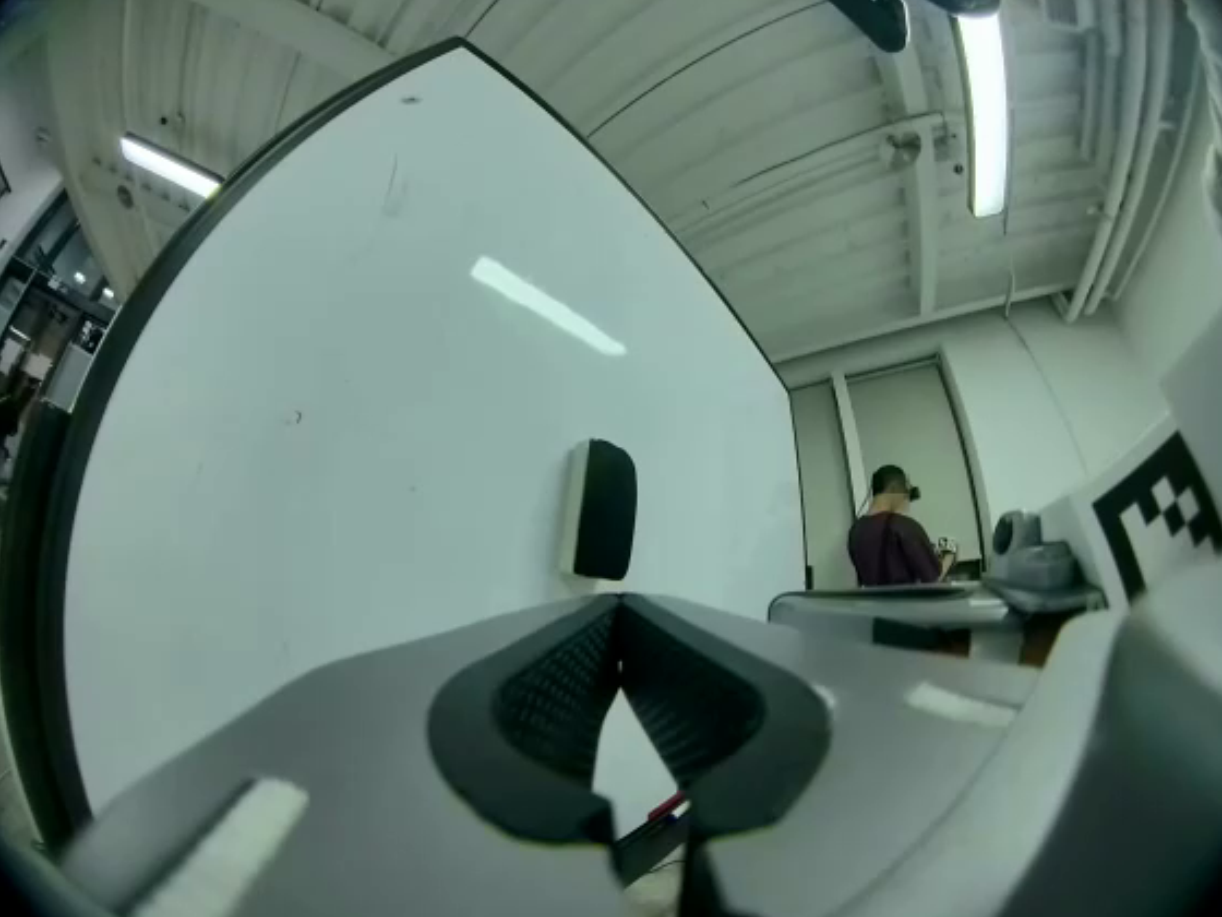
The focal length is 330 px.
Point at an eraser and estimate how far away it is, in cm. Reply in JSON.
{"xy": [601, 509], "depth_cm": 24.5}
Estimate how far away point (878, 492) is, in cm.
142.5
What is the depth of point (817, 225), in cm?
140.3
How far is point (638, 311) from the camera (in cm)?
39.2
